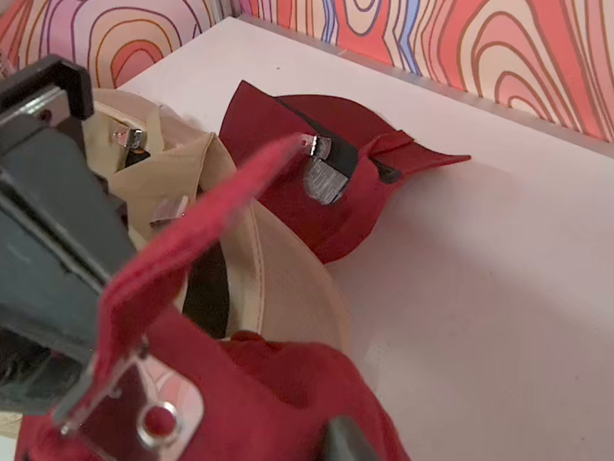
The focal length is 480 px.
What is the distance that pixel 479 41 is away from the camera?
543mm

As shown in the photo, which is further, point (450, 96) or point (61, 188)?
point (450, 96)

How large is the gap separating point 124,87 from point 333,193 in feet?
1.25

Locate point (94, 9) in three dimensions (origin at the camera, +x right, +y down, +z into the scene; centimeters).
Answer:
(-30.8, -29.7, 62.1)

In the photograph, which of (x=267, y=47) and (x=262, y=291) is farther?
(x=267, y=47)

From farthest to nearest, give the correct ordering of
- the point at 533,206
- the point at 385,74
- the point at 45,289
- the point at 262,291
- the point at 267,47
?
1. the point at 267,47
2. the point at 385,74
3. the point at 533,206
4. the point at 262,291
5. the point at 45,289

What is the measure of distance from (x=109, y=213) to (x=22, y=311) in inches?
1.16

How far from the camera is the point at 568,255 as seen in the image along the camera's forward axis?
427 mm

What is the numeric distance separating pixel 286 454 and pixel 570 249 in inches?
15.84

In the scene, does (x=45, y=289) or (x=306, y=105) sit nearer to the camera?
(x=45, y=289)

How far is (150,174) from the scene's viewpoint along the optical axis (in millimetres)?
285

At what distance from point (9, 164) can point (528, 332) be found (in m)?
0.37

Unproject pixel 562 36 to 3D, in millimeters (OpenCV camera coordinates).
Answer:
(239, -176, 488)

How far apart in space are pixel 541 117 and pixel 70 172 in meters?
0.55

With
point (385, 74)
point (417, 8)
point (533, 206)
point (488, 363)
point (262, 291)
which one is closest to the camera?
point (262, 291)

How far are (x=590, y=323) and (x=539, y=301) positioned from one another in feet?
0.10

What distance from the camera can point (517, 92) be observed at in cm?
55.2

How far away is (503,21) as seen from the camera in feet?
1.68

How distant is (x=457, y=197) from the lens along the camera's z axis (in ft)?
1.55

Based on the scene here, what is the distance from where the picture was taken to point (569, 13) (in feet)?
1.54

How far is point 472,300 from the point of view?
40.8cm

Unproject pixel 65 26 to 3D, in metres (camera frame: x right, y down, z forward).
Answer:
(-0.342, -0.268, 0.602)

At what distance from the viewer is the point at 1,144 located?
4.39 inches
